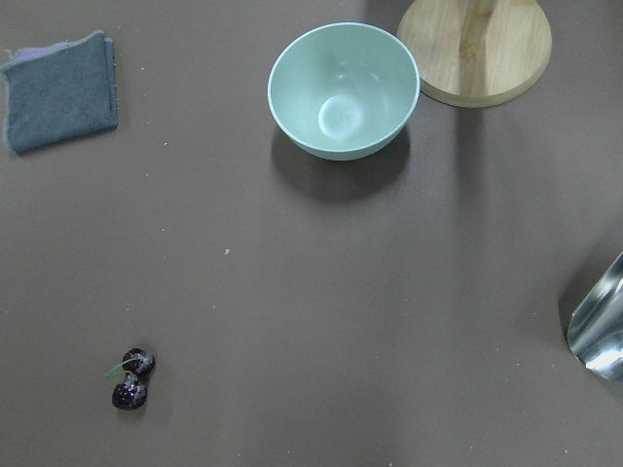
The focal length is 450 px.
<question>Checking: how far is the spot at pixel [442, 269] from my camera right now? Report lengths in m. Round it.</question>
<answer>It's roughly 0.39 m from the lens.</answer>
<question>Distance, the spot at pixel [438, 139] to the spot at pixel [442, 269]? Report lengths in m. Round it.</question>
<answer>Approximately 0.13 m.</answer>
<question>The spot at pixel [55, 55] or the spot at pixel [274, 427], farther from camera?</question>
<answer>The more distant is the spot at pixel [55, 55].</answer>
<question>Looking at this photo, what's the depth of the spot at pixel [600, 41]? Report lengths in m. Round it.</question>
<answer>0.44 m.</answer>
